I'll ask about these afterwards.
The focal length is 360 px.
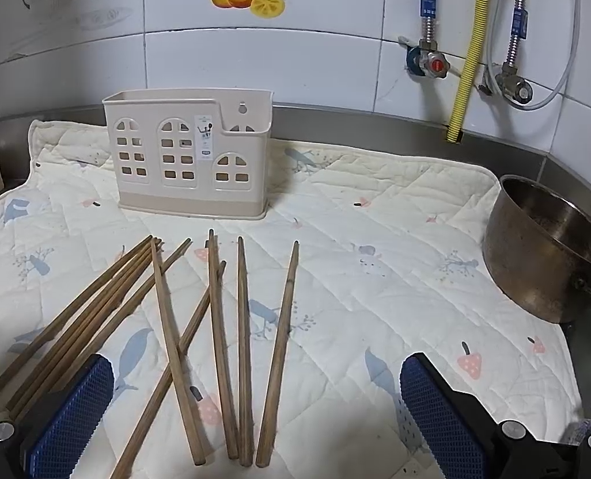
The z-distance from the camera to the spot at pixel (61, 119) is 453 mm.
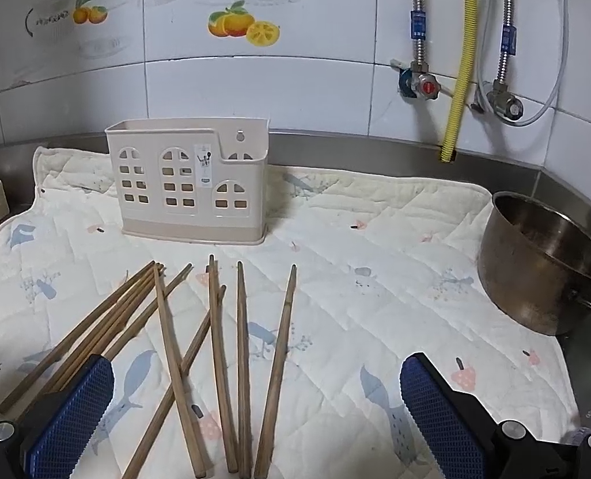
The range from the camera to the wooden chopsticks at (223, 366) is 263 mm.
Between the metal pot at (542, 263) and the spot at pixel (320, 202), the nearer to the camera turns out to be the metal pot at (542, 263).
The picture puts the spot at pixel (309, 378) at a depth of 259 mm.
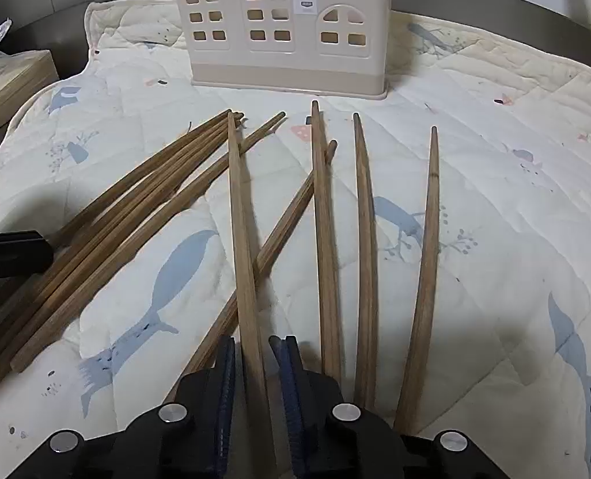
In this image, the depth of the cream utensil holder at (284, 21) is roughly 252 mm.
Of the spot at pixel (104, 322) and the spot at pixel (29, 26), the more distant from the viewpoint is the spot at pixel (29, 26).
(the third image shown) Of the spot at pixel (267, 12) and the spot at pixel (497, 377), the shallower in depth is the spot at pixel (497, 377).
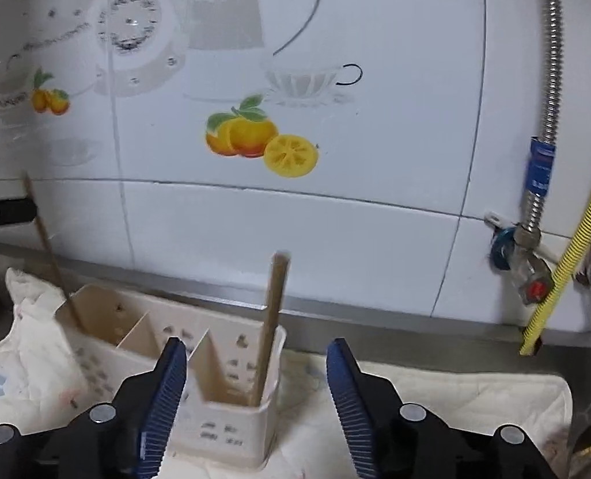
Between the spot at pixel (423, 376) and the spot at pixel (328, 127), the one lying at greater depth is the spot at pixel (423, 376).
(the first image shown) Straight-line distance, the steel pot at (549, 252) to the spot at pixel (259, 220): 324 mm.
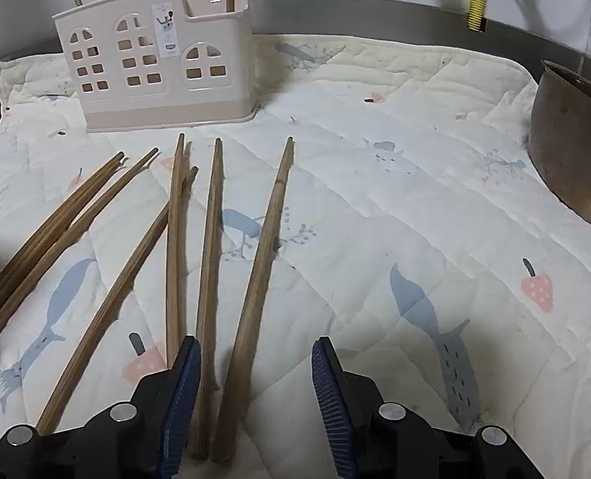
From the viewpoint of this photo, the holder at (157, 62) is 277 mm away.
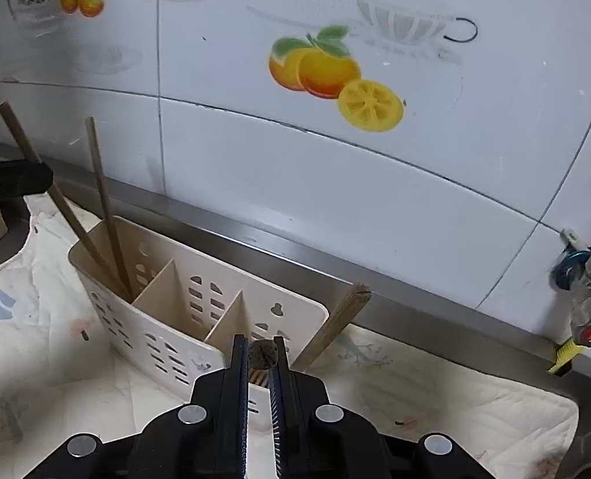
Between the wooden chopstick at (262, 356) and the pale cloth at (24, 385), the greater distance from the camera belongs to the pale cloth.
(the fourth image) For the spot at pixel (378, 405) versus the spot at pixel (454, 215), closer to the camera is the spot at pixel (378, 405).
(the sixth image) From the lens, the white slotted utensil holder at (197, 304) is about 295 mm away.
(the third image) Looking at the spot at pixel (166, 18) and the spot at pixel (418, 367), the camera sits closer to the spot at pixel (418, 367).
